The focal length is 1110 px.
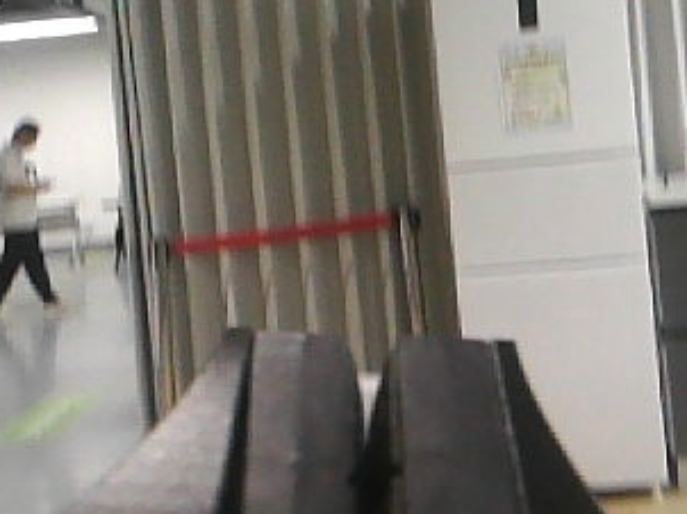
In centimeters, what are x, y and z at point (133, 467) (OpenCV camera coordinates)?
(-1.6, 1.6, 8.9)

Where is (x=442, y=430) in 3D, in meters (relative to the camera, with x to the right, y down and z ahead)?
(0.008, 0.015, 0.097)

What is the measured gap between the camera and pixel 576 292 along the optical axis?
3.51 m

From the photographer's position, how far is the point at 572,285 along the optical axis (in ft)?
11.51

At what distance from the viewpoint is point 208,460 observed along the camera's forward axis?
9.1 centimetres

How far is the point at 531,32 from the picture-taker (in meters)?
3.39

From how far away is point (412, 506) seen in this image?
8.7 centimetres

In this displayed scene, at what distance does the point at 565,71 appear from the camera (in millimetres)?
3400

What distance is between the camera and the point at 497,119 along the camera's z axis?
11.301 feet

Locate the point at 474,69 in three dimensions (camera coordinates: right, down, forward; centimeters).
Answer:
(40.7, -58.4, 342.7)

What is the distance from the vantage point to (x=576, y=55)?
133.40 inches

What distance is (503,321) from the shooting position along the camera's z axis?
3.55 metres
